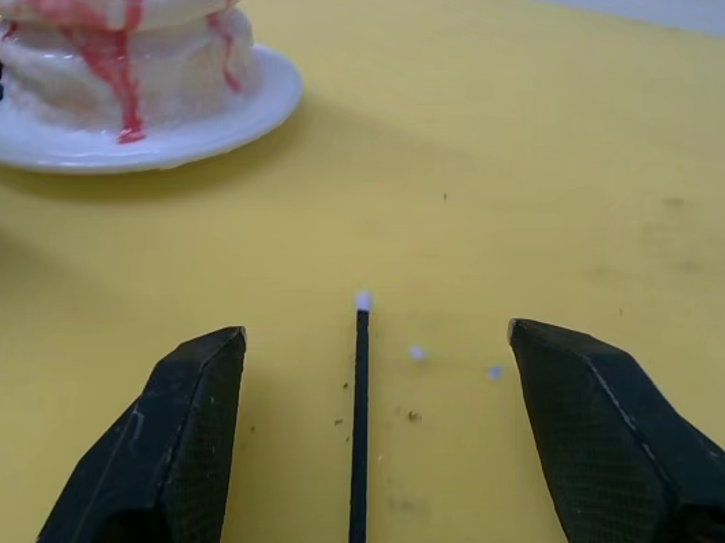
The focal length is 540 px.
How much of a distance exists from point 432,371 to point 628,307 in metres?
0.054

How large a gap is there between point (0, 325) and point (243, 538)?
75 millimetres

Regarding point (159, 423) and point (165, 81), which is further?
point (165, 81)

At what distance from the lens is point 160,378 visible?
0.077 meters

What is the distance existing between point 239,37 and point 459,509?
0.505ft

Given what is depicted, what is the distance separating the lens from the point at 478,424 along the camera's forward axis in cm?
10.4

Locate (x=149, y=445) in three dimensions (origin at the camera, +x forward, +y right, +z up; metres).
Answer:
(0.064, -0.026, -0.022)

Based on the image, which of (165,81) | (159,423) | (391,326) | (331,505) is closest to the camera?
(159,423)

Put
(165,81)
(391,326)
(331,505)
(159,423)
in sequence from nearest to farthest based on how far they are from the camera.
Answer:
(159,423)
(331,505)
(391,326)
(165,81)

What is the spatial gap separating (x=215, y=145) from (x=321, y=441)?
0.331ft

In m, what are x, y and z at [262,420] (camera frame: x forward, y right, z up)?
(0.100, -0.019, -0.029)

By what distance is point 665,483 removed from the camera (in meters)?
0.061

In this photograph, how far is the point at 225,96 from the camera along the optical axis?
17.3 centimetres

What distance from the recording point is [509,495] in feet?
0.303

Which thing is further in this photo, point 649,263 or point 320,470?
point 649,263

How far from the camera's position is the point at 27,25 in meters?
0.147

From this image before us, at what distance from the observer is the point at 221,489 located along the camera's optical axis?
8.3 cm

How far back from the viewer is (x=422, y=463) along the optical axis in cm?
9.8

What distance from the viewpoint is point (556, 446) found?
0.088 meters

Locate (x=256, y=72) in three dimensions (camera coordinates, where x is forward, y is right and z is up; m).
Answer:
(0.188, -0.038, 0.070)

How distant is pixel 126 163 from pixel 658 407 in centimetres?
14.0

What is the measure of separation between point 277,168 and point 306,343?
7.9 centimetres
